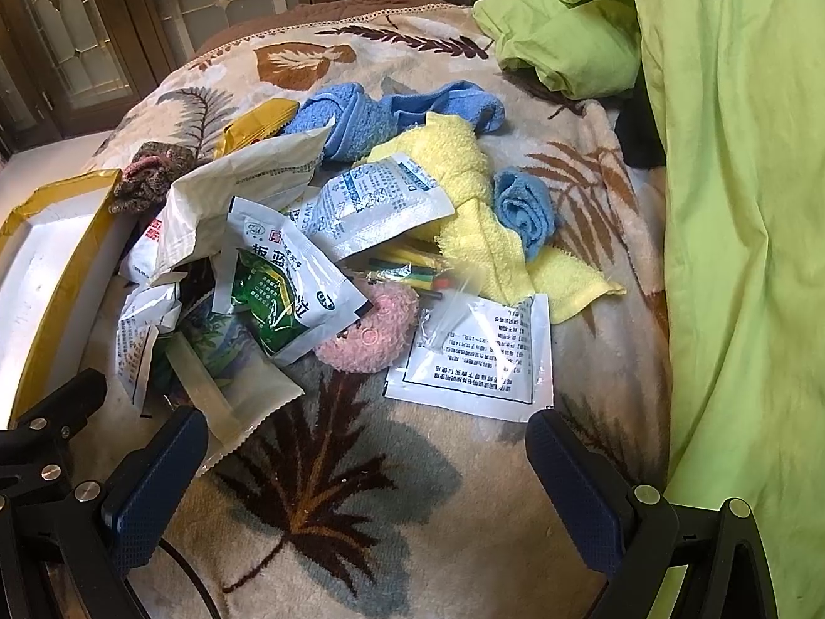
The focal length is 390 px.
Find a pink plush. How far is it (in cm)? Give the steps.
Pixel: (369, 345)
Endpoints: (346, 371), (396, 282)
Apparent size = √((396 - 346)² + (371 - 282)²) = 102 px
Real size ≈ 4.8 cm
Depth = focal length · real size / apparent size = 390 · 4.8 / 102 = 18.4 cm
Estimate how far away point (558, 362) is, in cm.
18.9
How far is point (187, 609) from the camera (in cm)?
13.5
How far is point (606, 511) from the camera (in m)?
0.061
